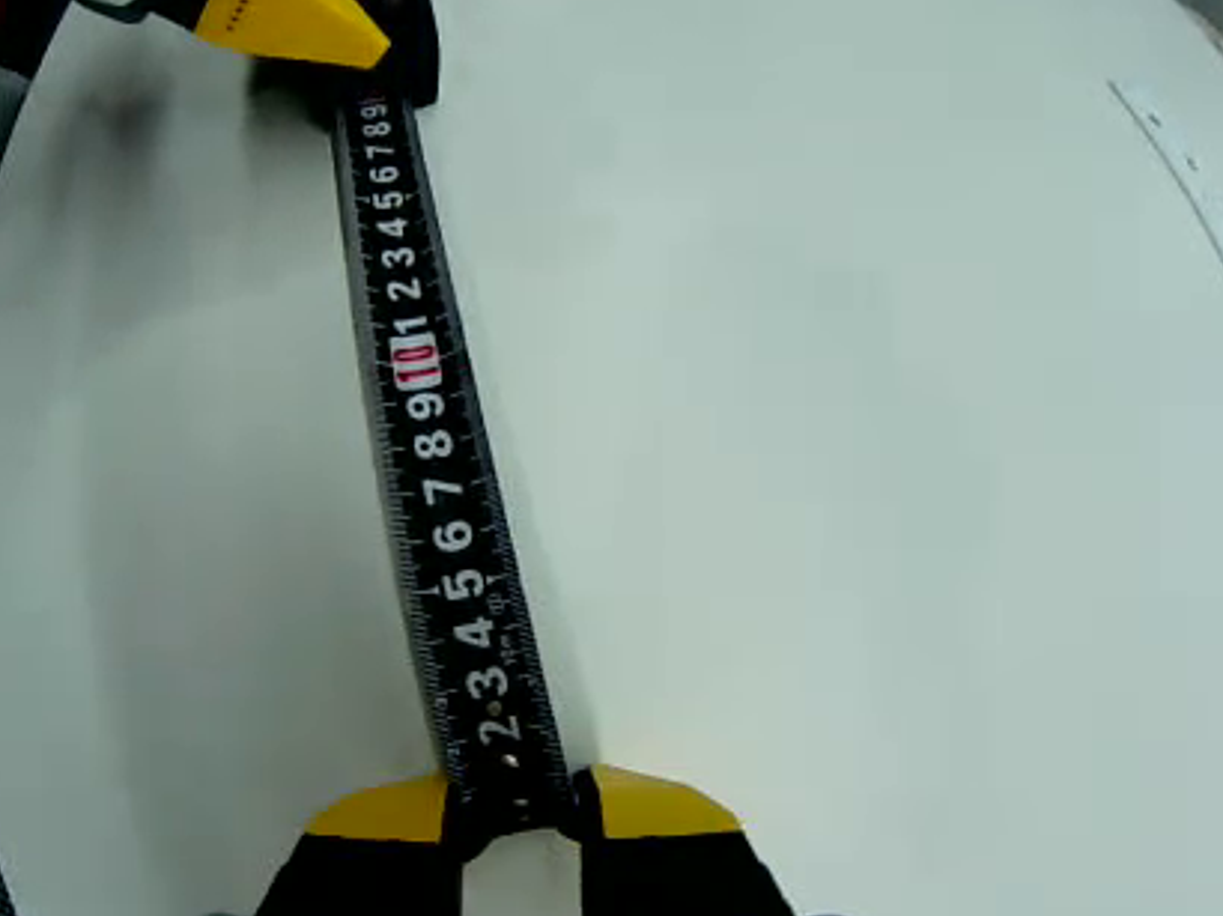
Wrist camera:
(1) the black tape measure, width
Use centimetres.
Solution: 2.3 centimeters
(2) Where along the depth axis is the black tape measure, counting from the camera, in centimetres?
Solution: 11.8 centimeters
